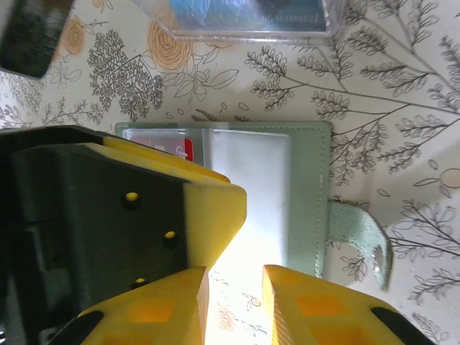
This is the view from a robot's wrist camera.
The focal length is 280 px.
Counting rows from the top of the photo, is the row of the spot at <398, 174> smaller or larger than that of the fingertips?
Smaller.
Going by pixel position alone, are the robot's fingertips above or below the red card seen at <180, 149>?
Below.
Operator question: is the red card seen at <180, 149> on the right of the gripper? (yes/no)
No
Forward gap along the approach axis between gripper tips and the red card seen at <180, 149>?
9.8cm forward.
